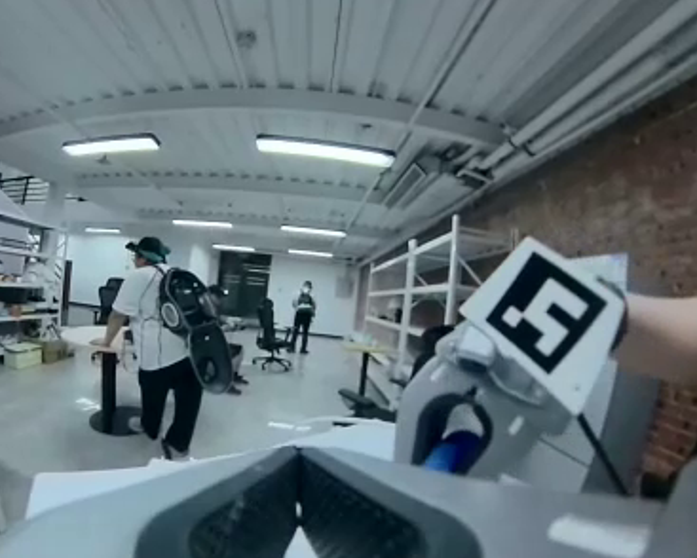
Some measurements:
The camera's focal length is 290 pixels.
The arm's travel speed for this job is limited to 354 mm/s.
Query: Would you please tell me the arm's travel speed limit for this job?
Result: The arm's travel speed is limited to 354 mm/s.
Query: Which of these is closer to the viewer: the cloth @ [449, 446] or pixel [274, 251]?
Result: cloth @ [449, 446]
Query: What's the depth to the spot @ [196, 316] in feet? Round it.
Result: 5
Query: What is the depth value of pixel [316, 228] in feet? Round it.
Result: 14
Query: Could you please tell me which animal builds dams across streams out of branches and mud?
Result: The beaver
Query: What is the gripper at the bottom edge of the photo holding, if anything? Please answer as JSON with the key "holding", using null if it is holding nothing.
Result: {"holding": null}
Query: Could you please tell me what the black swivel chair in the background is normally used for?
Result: It is normally used for sitting on, for example while working at a desk.
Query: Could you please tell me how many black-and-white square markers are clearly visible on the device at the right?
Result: One marker
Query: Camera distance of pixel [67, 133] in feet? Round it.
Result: 6
